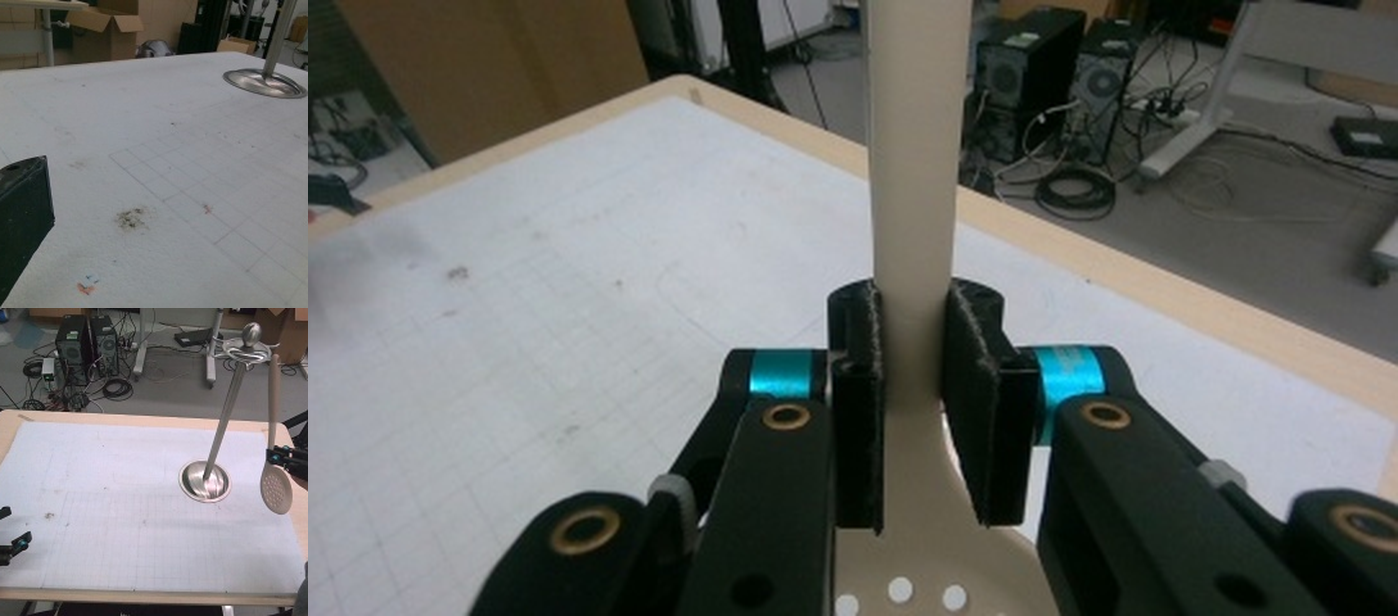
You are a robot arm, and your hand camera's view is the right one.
* **nearest to cam (the beige handle at (x=913, y=232)|the spot at pixel (x=660, y=243)):** beige handle at (x=913, y=232)
* **farther target (the spot at pixel (x=446, y=42), the spot at pixel (x=609, y=62)):** spot at pixel (x=609, y=62)
* **the spot at pixel (x=1358, y=278) minus the spot at pixel (x=923, y=111) depth (mm):** 1215
* **the spot at pixel (x=538, y=244) z distance from camera (mm):** 514
* **the spot at pixel (x=415, y=388) depth from viewpoint (mm):** 397
* **est. distance the beige handle at (x=913, y=232) to the spot at pixel (x=446, y=42) (mm):** 2080
